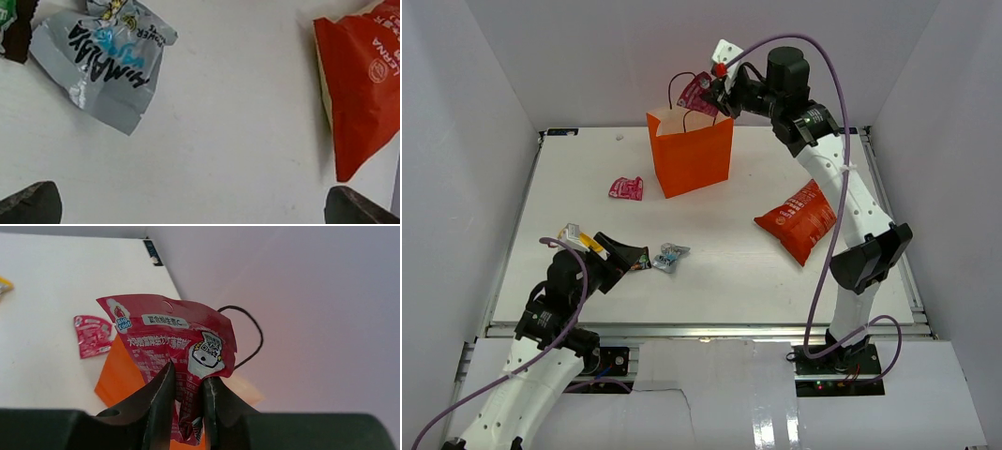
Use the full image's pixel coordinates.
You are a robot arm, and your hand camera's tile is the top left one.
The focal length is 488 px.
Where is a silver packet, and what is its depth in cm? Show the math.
Position in the image: (103, 47)
Edges: (57, 12), (158, 79)
Span in pixels = sqrt((158 - 57)^2 + (79 - 12)^2) = 121 px
True span ≈ 7.2 cm
Distance from the camera = focal length * true span / span in pixels = 488 * 7.2 / 121 = 29.0 cm
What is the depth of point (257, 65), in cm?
45.9
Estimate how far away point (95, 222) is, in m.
0.328
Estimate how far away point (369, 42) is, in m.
0.522
